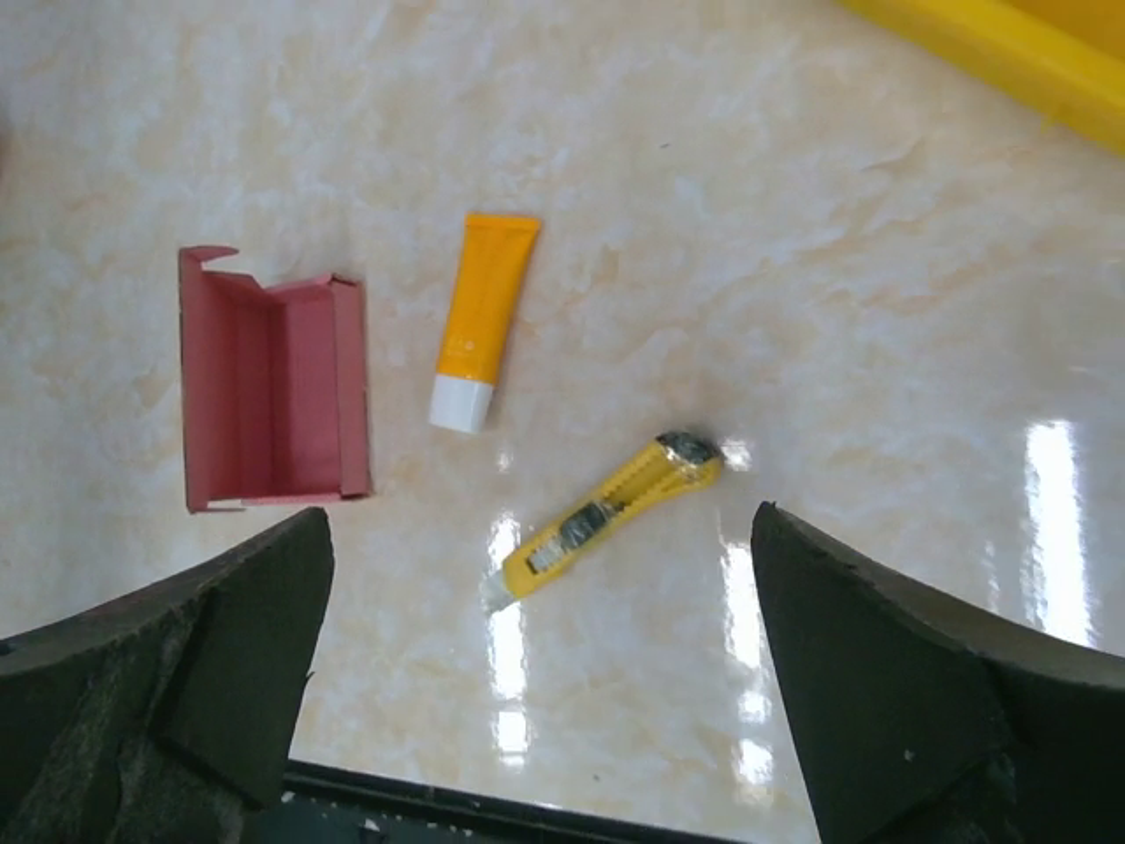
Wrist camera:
Give three numbers, x, y, z, in centimeters: the position of the tube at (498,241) relative to the camera, with axes x right, y down, z forward. Answer: (-3.4, -9.9, 36.6)
